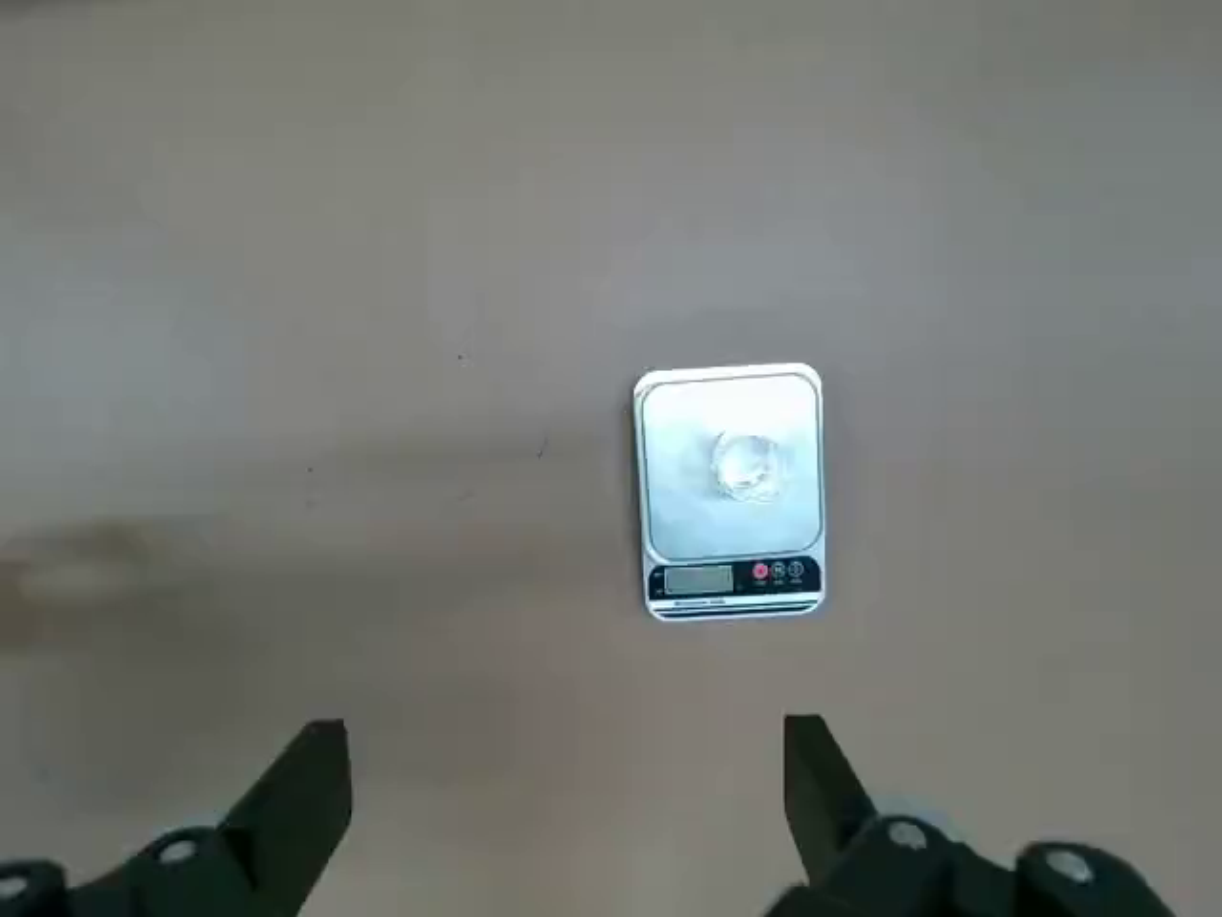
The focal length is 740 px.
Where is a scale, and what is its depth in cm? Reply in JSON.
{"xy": [728, 434], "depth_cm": 56.8}
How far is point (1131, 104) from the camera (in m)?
0.56
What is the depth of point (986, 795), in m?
0.63
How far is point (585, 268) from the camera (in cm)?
58.3
